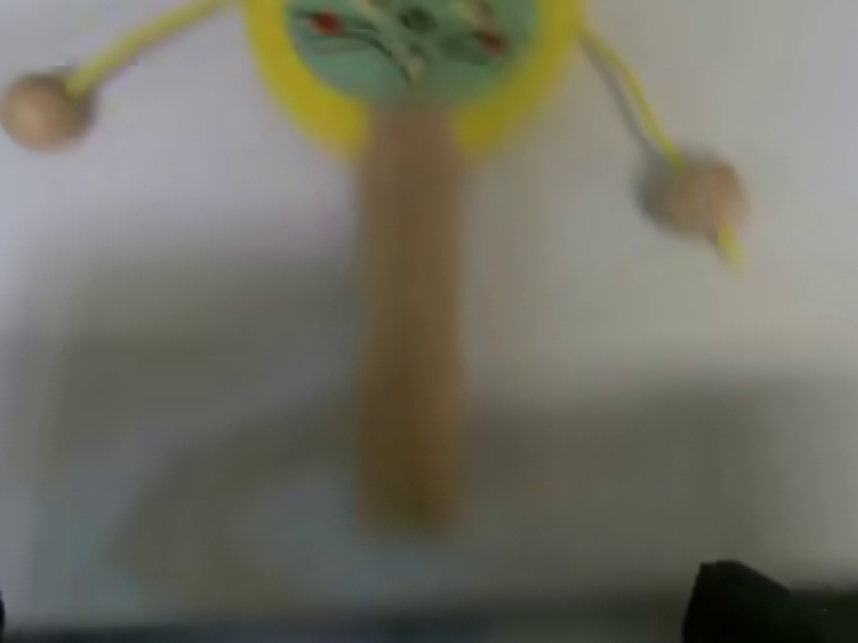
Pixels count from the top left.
- Is the rattle drum at (406,261) within a radius of 9 cm around the gripper fingertips? (yes/no)
- yes
